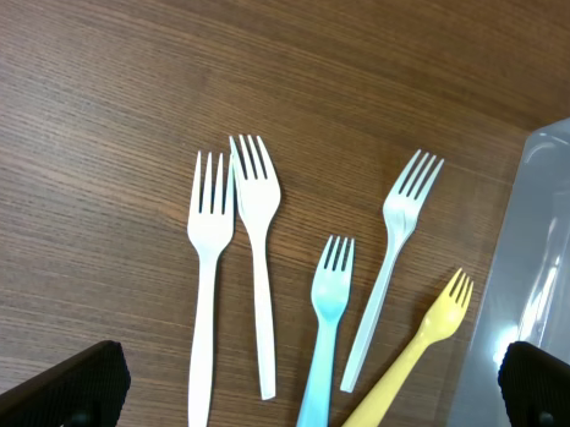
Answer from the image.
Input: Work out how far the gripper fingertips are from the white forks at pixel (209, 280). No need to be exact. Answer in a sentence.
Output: That's about 6 inches.
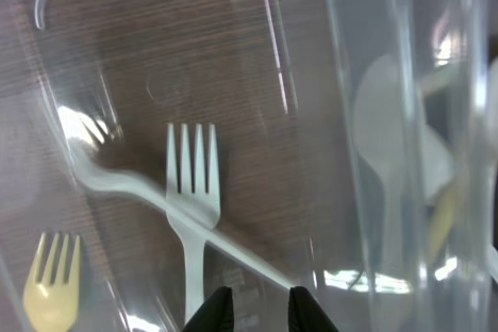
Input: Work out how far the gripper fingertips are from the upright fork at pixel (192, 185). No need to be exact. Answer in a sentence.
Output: That's about 4 inches.
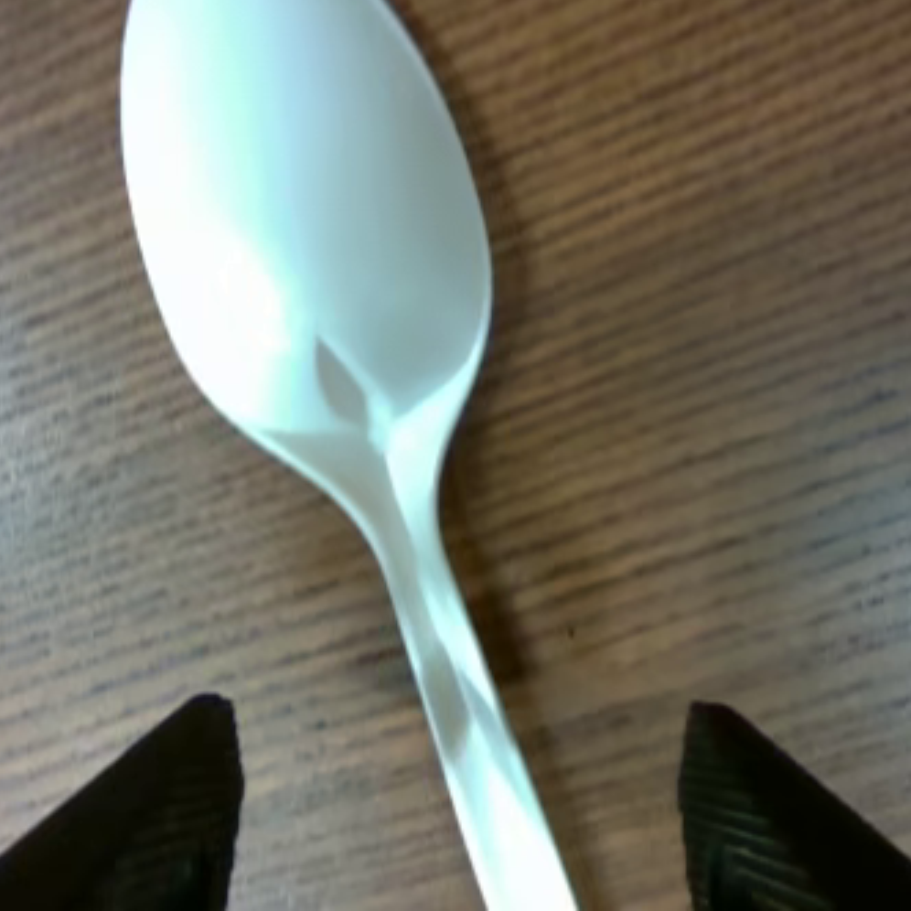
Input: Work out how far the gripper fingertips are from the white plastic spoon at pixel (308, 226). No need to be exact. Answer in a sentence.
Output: That's about 2 inches.
